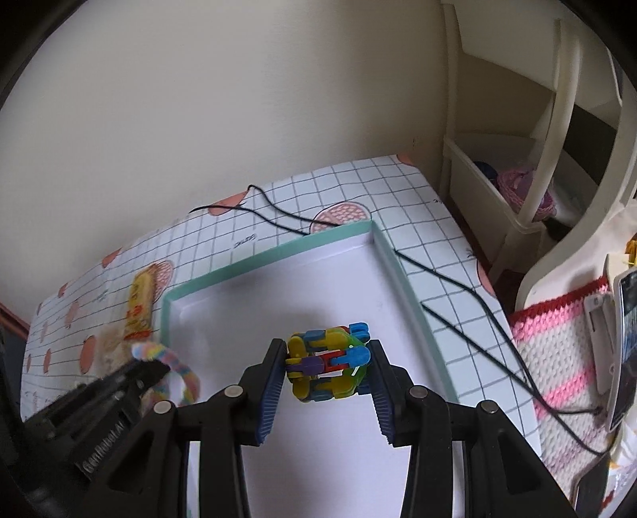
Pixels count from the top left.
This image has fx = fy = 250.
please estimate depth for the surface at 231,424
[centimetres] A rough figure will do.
From where the picture was taken, the surface at 231,424 is about 6 cm away.
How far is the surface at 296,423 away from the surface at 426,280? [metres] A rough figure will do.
A string stretched from the surface at 296,423 to the surface at 426,280 would measure 0.16 m.
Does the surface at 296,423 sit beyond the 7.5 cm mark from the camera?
Yes.
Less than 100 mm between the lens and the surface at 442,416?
Yes.
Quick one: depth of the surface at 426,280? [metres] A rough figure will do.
The surface at 426,280 has a depth from the camera of 0.21 m.
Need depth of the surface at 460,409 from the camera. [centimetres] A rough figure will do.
The depth of the surface at 460,409 is 7 cm.
